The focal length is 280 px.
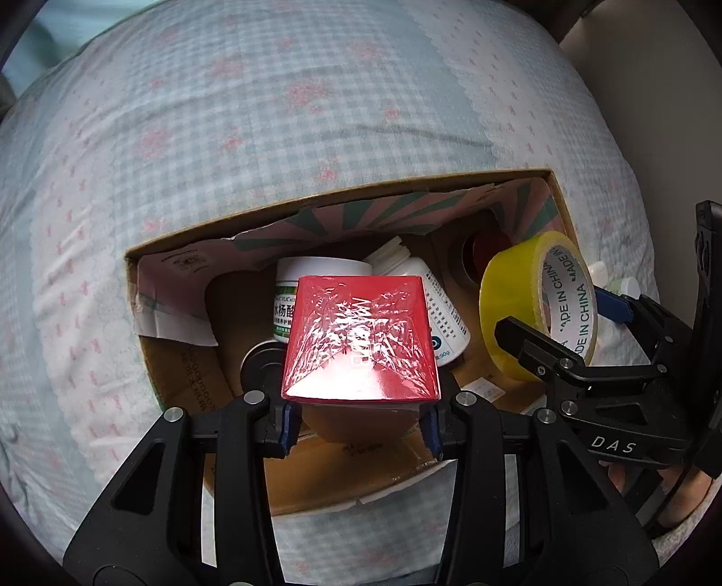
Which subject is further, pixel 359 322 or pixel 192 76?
pixel 192 76

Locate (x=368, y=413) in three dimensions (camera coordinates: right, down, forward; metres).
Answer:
(0.003, 0.044, 0.081)

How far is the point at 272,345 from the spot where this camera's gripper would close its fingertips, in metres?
0.075

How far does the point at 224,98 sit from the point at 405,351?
29.4 centimetres

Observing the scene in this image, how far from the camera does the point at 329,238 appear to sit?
0.658 feet

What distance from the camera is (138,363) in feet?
0.606

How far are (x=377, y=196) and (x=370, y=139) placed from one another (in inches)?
5.11

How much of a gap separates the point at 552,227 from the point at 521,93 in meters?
0.278

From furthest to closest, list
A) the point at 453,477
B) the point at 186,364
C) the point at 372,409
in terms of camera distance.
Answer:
1. the point at 453,477
2. the point at 186,364
3. the point at 372,409

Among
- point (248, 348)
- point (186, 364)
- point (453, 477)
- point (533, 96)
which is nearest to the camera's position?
point (186, 364)

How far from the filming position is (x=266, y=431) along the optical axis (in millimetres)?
68

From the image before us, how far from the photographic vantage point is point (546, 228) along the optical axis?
8.02 inches

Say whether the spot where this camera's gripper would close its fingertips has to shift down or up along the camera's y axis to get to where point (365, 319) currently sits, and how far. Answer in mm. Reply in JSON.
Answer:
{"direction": "up", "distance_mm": 21}

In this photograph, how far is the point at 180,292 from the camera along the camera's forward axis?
6.26 inches

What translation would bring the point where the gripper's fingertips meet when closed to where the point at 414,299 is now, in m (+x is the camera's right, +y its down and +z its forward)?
(0.018, -0.027, -0.041)

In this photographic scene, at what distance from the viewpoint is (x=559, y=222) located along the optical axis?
188 millimetres

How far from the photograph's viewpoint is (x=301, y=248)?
205mm

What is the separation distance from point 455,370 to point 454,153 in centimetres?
22.2

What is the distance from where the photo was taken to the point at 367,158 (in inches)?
9.63

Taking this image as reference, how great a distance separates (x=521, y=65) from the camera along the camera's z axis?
0.319 metres

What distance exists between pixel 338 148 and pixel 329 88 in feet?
0.261

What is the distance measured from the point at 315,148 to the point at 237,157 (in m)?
0.073

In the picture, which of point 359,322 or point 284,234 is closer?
point 359,322

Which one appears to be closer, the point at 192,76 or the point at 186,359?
the point at 186,359

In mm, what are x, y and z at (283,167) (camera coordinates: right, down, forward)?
(-69, -97, 228)

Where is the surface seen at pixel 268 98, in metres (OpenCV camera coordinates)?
(-0.094, -0.180, 0.229)

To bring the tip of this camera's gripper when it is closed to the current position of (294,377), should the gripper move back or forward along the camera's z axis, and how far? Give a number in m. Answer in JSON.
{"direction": "back", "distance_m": 0.054}
